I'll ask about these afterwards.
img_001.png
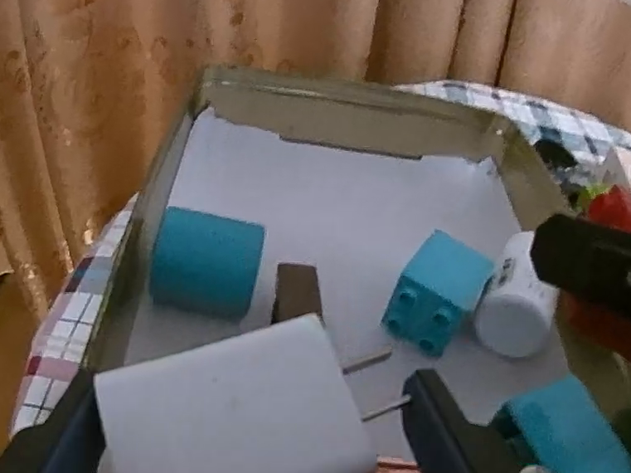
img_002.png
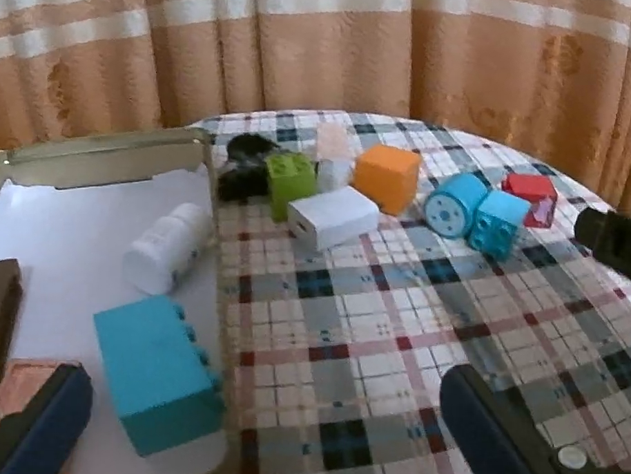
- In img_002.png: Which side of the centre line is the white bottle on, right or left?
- Left
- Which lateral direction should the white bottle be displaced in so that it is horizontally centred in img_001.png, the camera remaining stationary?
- Left
